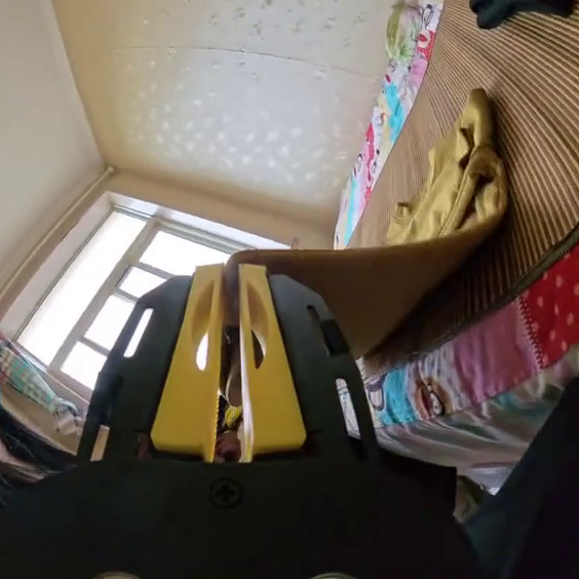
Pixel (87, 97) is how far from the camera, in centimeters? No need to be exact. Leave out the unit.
186

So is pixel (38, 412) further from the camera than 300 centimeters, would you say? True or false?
False.

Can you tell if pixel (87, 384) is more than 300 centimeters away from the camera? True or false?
False.

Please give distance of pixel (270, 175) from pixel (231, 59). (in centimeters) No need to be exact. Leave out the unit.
95

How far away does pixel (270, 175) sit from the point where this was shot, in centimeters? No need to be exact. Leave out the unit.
220

